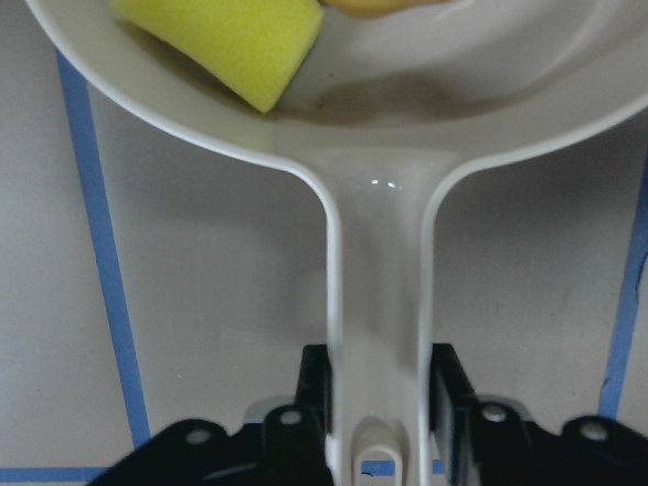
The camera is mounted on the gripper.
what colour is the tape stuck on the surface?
blue

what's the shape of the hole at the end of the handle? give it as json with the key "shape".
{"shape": "elongated with a rounded end"}

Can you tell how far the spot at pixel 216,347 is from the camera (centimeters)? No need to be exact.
25

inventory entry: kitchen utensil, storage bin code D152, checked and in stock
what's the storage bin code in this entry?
the storage bin code is D152.

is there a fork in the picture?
no, there's no fork in view.

